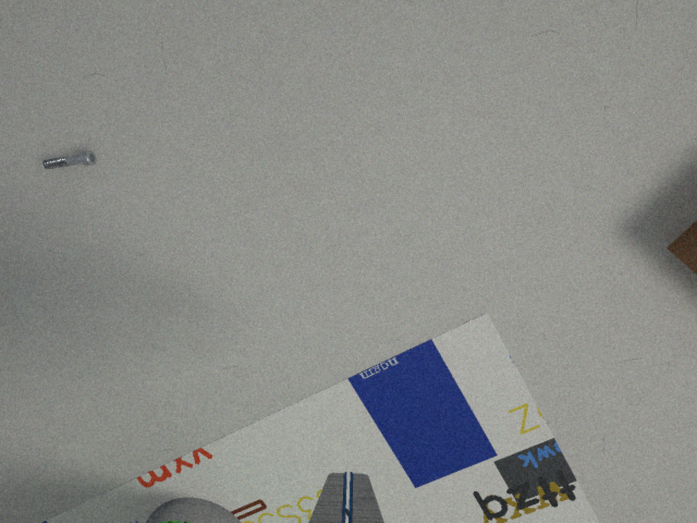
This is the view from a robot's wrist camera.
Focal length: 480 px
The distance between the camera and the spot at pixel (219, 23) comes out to 18.1 centimetres.
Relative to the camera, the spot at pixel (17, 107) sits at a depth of 19.7 centimetres.
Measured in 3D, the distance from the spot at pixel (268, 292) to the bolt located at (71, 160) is 9.7 centimetres.
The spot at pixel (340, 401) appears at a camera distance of 21.8 centimetres.
